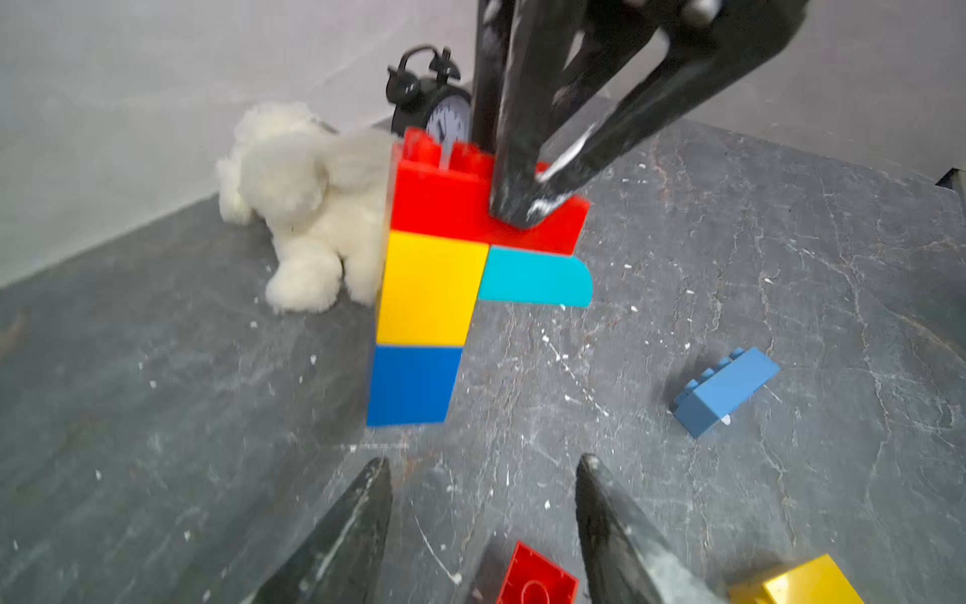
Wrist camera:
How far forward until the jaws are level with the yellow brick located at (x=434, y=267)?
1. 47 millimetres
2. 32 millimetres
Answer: 2.
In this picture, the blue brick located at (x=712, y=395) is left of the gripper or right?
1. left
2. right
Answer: 2.
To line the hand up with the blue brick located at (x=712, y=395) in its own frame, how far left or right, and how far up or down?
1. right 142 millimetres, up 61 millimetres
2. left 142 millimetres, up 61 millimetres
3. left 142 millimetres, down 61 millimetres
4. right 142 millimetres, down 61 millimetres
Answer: 4.
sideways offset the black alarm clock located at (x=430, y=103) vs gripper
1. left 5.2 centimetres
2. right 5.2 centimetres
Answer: 1.
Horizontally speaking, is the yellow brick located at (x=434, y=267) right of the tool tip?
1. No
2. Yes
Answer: 1.
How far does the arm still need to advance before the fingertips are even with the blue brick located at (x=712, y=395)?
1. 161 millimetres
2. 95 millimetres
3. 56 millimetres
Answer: 2.
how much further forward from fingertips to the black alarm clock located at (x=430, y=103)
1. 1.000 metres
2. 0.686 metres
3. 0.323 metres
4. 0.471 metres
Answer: 3.
